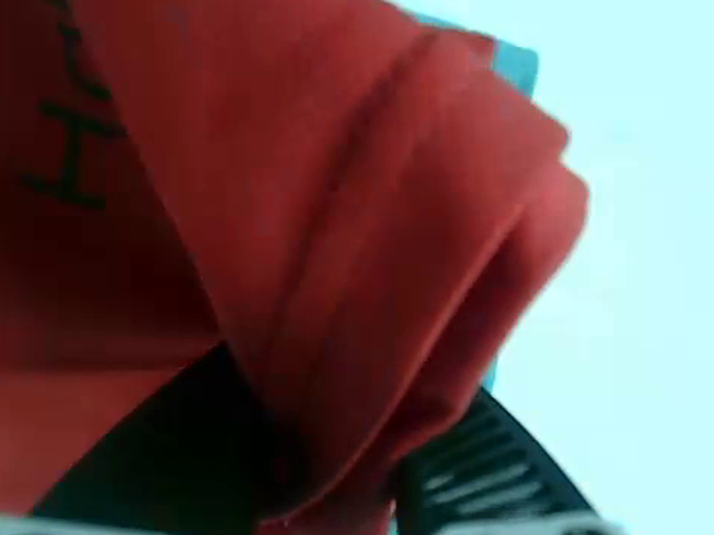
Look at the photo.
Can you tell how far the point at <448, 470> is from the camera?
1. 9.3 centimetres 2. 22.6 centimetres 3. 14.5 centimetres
1
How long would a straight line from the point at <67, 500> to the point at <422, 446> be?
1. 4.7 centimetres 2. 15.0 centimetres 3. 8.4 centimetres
1
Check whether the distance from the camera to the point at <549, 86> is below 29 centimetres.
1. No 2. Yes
2
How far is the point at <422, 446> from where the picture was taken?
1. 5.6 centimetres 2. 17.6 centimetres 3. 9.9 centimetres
3
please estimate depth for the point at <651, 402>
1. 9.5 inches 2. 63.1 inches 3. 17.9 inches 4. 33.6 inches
1
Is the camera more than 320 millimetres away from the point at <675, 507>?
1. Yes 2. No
2
